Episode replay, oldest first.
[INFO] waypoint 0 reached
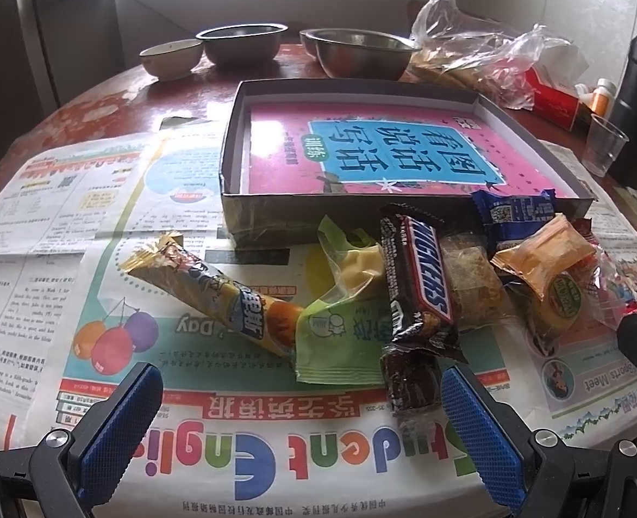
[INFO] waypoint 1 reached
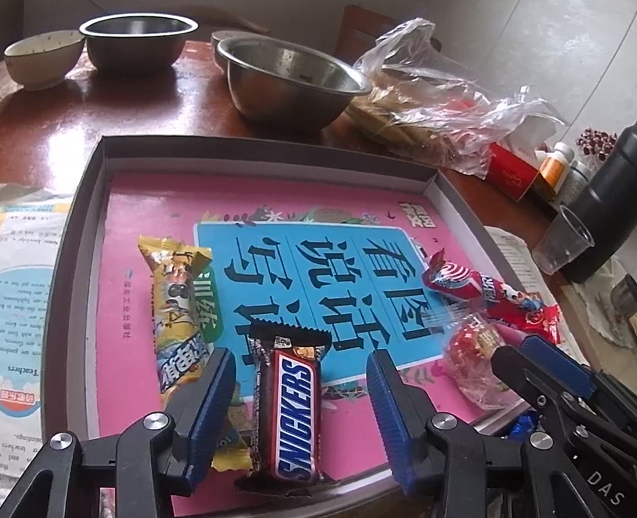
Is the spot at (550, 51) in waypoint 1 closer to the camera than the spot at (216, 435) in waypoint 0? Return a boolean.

false

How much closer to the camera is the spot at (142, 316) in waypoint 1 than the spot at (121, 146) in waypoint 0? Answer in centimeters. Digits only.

16.1

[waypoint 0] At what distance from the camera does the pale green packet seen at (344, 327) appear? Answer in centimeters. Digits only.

15.8

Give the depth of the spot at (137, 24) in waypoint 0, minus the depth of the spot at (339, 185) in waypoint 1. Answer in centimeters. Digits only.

68.5

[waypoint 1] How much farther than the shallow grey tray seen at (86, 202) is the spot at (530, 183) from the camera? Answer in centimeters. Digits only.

27.8

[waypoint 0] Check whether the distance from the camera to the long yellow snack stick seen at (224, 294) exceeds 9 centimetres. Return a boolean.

true

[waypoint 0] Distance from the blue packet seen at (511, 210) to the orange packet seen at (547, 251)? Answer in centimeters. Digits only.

3.8

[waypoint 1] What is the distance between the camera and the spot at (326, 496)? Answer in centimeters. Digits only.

11.2

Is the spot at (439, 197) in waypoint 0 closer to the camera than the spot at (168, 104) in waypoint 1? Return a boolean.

true

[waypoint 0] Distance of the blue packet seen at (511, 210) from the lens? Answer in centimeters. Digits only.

18.1

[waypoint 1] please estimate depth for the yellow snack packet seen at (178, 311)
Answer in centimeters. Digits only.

12.8

